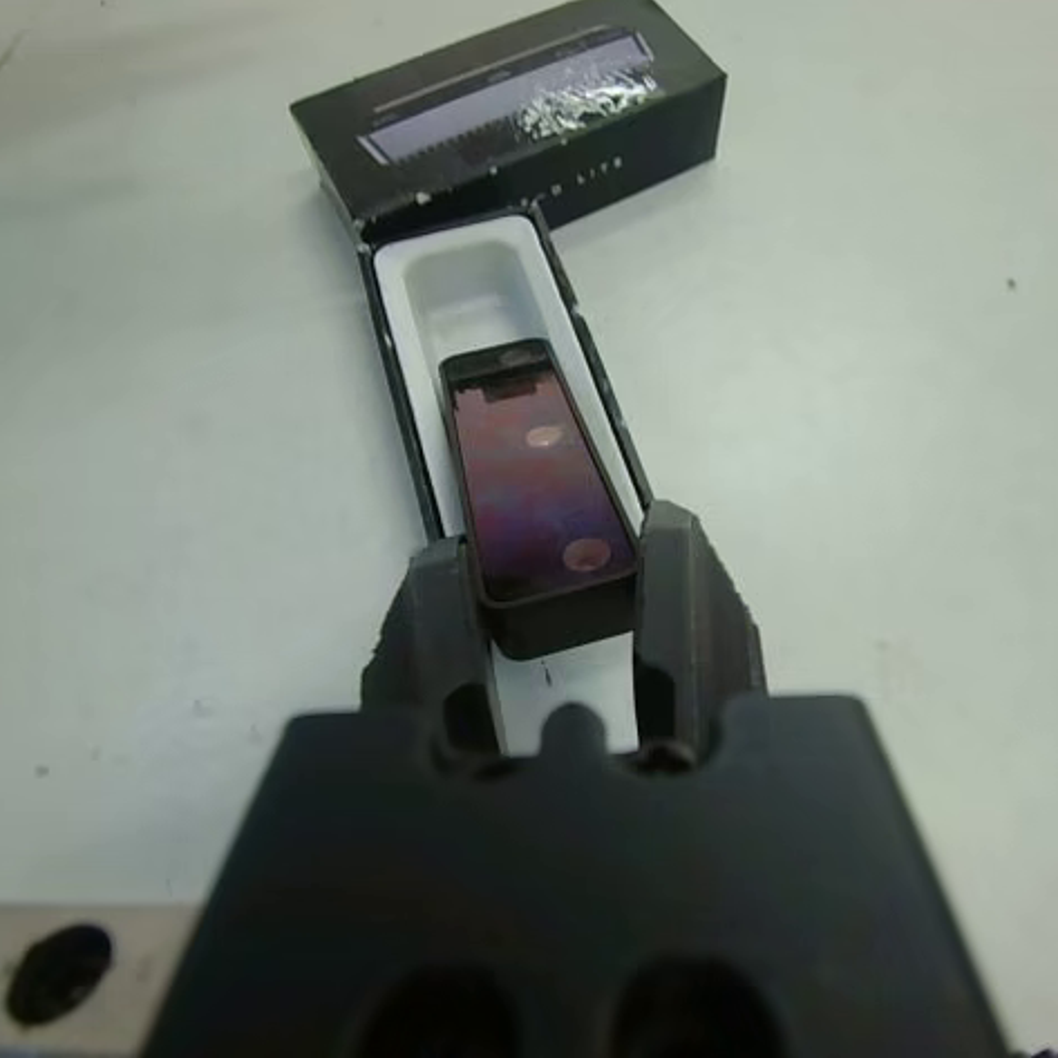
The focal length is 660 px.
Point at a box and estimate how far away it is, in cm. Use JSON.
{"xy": [569, 108], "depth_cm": 17.8}
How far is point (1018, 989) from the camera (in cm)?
12.5
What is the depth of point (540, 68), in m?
0.185
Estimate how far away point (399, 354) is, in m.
0.155
